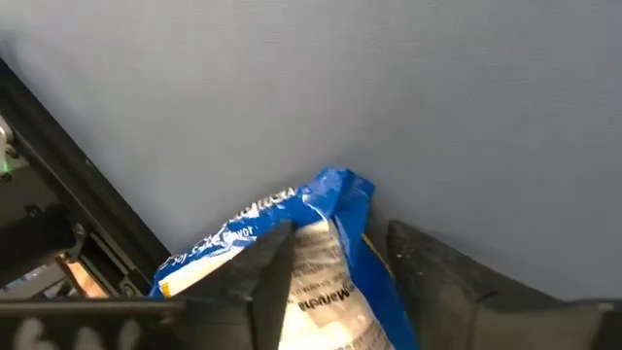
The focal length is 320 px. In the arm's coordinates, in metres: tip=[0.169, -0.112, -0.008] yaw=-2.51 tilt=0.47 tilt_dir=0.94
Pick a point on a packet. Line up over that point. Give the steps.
Packet: at (344, 310)
Going straight down, the gripper lands at: (342, 232)
Gap right in the picture ~ 0.010 m
Gap up in the picture ~ -0.011 m
Picture right, in the arm's axes = (cos(yaw), sin(yaw)) = (cos(-2.51), sin(-2.51)) = (-0.807, -0.590)
Picture up, in the arm's axes = (-sin(yaw), cos(yaw)) = (0.590, -0.807)
Move = gap right * picture right + gap up * picture up = 0.010 * (-0.807, -0.590) + (-0.011) * (0.590, -0.807) = (-0.015, 0.003) m
Goal = tip + move = (0.169, -0.112) + (-0.015, 0.003) = (0.154, -0.109) m
Distance to move = sqrt((-0.015)**2 + 0.003**2) = 0.015 m
Lined up before the move (within 0.02 m)? 0.015 < 0.02, so yes
